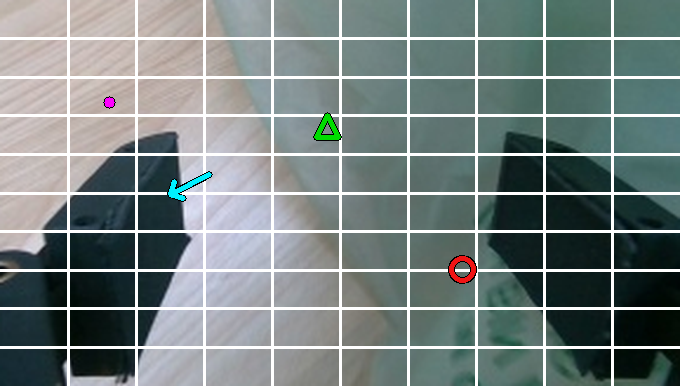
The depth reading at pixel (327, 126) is 0.182 meters.
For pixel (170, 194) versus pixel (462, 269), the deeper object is pixel (462, 269).
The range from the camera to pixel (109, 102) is 0.188 meters.
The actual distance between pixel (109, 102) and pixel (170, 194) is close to 0.106 meters.
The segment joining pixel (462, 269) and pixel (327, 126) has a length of 0.068 meters.
